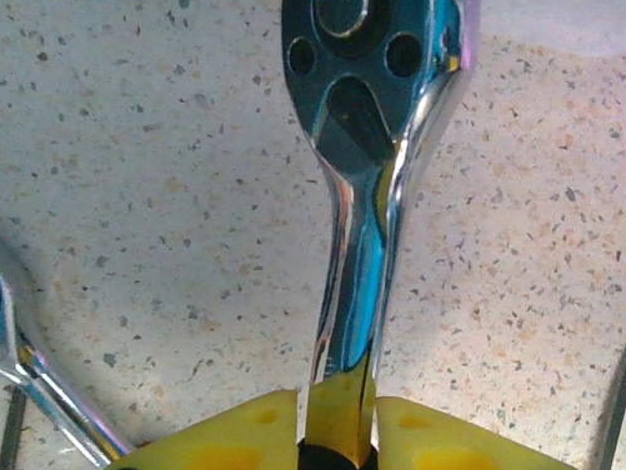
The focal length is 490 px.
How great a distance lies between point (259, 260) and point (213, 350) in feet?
0.100

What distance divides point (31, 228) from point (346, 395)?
0.106 m

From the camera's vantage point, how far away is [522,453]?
0.066 metres

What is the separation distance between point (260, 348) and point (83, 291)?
0.175ft

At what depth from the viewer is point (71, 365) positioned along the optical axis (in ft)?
0.463

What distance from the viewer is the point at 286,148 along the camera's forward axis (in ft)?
0.477

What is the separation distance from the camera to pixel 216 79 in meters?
0.141

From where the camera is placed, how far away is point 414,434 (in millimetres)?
72

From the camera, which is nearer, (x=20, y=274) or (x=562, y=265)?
(x=20, y=274)

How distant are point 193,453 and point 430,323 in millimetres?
104

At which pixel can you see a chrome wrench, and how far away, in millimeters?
[370,131], 67 millimeters

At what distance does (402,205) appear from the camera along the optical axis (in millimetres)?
69

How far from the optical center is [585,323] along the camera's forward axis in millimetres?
166

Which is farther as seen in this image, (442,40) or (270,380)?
(270,380)

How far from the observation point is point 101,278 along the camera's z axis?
14.0 centimetres

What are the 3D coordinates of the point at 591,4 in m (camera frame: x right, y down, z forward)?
(0.091, -0.076, 0.155)

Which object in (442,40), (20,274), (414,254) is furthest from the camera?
(414,254)

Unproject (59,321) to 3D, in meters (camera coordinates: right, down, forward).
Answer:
(-0.072, 0.025, 0.140)
